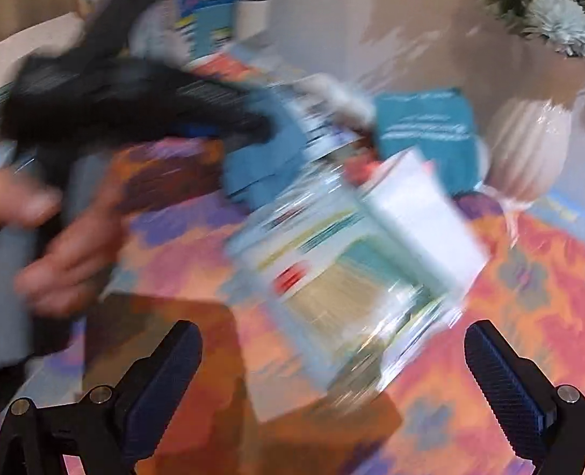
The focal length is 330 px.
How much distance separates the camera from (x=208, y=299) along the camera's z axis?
0.641 feet

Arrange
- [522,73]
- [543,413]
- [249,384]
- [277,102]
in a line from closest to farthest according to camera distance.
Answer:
[543,413], [249,384], [277,102], [522,73]

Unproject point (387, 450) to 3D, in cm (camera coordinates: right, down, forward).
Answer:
(4.6, 11.1, 14.0)

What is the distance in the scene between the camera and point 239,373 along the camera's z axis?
0.166m

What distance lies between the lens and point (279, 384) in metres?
0.164

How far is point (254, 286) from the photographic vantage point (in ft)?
0.671

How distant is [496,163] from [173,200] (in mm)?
291

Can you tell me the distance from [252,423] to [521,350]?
0.596 feet

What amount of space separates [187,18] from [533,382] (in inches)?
21.35

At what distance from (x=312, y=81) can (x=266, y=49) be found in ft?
0.727

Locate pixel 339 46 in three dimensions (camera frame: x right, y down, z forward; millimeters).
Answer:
(62, -279, 423)

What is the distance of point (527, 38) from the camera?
200 mm

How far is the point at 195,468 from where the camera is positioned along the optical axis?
0.128 meters

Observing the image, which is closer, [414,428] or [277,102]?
[414,428]

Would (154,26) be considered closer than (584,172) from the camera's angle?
No

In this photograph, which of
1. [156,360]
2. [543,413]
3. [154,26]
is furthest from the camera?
[154,26]

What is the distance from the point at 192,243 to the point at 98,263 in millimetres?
80

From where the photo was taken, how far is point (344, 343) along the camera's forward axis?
0.576 ft

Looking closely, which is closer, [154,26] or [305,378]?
[305,378]

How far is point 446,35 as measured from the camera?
0.325 m

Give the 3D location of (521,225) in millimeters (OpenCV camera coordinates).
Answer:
(220, -10, 264)

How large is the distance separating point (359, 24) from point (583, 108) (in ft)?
1.050

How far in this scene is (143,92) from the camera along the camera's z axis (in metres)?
0.116
